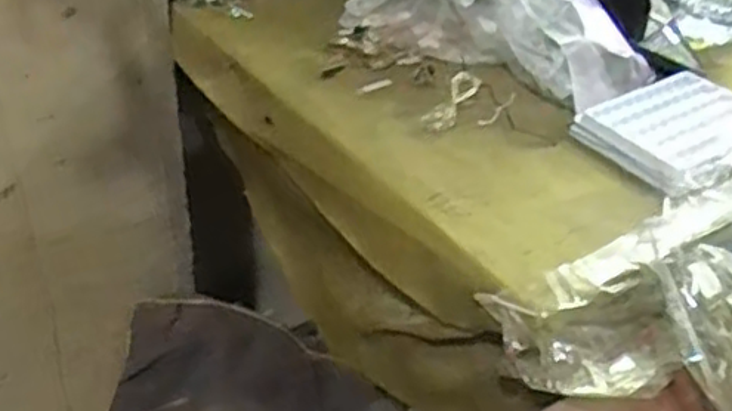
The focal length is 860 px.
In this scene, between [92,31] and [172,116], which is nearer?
[92,31]

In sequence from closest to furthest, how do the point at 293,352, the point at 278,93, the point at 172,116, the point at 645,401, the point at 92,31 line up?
the point at 645,401
the point at 278,93
the point at 92,31
the point at 172,116
the point at 293,352

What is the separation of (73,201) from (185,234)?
0.15m

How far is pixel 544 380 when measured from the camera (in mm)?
487

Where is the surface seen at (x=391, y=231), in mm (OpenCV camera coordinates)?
(16, 16, 540)

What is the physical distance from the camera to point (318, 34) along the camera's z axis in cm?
76.7

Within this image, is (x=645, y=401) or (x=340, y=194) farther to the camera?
(x=340, y=194)

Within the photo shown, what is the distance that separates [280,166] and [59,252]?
30.7 centimetres

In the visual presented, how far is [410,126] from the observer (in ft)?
2.08

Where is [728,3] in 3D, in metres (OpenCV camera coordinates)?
(0.335, -0.187, 0.791)

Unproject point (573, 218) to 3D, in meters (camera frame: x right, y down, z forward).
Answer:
(0.133, 0.008, 0.554)

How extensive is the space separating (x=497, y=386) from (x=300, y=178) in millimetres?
203

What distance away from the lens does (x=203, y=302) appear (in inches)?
37.37

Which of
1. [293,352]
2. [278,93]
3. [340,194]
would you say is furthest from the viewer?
[293,352]

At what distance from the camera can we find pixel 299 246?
74.7cm

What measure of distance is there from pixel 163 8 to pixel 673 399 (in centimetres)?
55.8

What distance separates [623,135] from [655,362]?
19.0 centimetres

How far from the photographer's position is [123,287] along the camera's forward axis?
0.92m

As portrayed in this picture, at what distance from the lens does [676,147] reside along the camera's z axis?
2.015 feet

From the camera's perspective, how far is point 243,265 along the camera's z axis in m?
1.35

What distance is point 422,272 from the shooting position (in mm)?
521

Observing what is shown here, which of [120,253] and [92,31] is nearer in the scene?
[92,31]

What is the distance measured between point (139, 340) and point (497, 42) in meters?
0.50
